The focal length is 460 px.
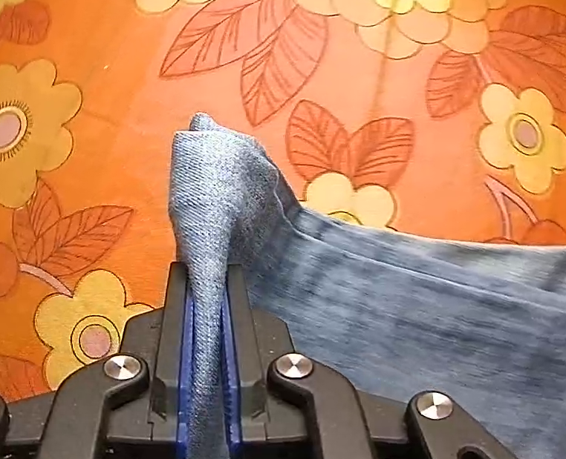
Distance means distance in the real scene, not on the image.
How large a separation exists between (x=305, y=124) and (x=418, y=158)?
6.4 cm

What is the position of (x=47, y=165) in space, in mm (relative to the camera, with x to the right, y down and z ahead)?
(-132, -34, 234)

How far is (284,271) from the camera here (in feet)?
0.66

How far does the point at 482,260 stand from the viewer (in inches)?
8.15

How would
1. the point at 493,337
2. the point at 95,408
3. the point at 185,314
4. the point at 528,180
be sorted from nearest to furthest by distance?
the point at 95,408 → the point at 185,314 → the point at 493,337 → the point at 528,180

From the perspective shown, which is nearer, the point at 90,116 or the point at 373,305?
the point at 373,305

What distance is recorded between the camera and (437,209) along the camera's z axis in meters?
0.23

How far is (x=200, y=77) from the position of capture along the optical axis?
0.811 ft

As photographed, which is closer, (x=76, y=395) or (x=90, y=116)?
(x=76, y=395)

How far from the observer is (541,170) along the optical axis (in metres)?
0.24

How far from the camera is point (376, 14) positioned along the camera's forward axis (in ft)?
0.85

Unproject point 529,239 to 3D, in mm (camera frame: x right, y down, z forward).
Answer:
(136, 10, 229)

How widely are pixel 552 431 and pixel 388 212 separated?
0.482 feet

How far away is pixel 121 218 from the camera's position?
0.23m

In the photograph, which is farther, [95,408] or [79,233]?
[79,233]

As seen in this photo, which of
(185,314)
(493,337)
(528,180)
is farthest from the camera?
(528,180)

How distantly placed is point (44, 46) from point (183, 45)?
9.7 cm

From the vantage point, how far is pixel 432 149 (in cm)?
24.0

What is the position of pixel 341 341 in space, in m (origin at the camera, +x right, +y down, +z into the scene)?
(0.026, 0.049, 0.198)

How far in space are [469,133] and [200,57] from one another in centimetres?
16.0

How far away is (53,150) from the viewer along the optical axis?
236 millimetres

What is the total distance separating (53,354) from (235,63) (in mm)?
188

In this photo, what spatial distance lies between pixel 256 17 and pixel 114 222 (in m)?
0.15
